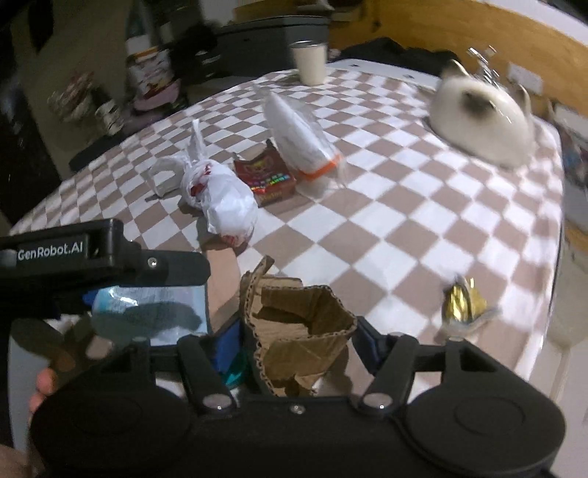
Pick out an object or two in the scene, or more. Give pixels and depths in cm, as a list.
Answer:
- pale cup [311,62]: 48.3 cm
- red snack box [266,178]: 27.2 cm
- tied white plastic bag [221,198]: 21.2 cm
- crumpled gold wrapper [463,301]: 17.1 cm

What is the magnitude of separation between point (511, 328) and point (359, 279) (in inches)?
5.12

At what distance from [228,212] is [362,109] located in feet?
1.10

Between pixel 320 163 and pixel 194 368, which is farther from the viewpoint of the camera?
pixel 320 163

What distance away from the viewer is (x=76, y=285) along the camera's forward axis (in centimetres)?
8.6

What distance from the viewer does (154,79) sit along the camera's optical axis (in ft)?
5.13

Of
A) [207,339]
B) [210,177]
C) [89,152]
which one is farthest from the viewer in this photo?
[89,152]

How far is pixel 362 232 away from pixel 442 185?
4.83 inches

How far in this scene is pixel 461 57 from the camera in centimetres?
83.2

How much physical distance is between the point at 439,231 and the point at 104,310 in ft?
0.89

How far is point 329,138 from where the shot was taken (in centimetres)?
35.0

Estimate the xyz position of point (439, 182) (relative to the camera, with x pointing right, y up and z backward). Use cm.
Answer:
(15.6, 8.1, -26.9)

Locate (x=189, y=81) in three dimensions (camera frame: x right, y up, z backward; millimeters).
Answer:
(-820, 1290, -1593)

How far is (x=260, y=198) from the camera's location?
26.5cm

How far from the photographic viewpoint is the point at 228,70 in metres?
1.50

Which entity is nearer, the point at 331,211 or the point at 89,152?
the point at 331,211

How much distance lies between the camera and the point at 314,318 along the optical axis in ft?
0.49

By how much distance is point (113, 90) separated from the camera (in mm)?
1598
